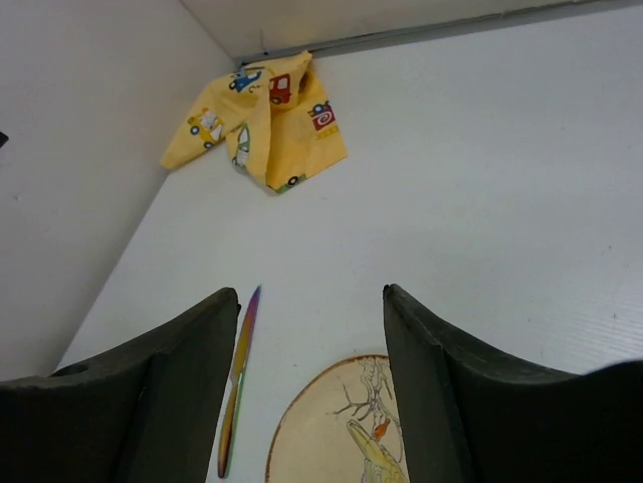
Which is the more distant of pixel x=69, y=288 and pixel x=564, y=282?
Pixel x=69, y=288.
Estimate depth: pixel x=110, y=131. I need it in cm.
About 69.9 centimeters.
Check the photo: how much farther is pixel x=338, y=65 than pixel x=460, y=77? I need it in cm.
About 15.3 centimeters.
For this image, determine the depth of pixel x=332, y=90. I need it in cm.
About 62.2 centimeters.
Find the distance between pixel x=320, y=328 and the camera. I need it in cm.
About 43.4 centimeters.
